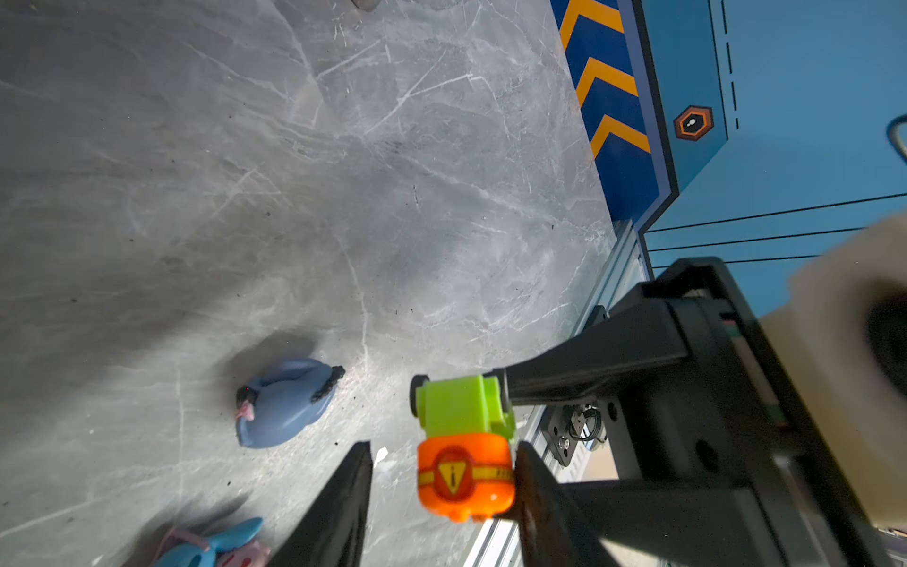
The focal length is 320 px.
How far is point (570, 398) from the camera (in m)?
0.136
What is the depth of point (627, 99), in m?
0.479
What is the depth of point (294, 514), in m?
0.173
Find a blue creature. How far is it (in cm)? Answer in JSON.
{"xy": [187, 550], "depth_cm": 12.9}
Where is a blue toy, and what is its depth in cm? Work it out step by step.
Position in the image: (285, 398)
Opposite edges: (269, 369), (304, 426)
Size in the image = sqrt((304 - 269)**2 + (426 - 369)**2) = 67 px
Real size ~ 3.2 cm
Depth = focal length * real size / size in the image = 320 * 3.2 / 67 = 15.3 cm
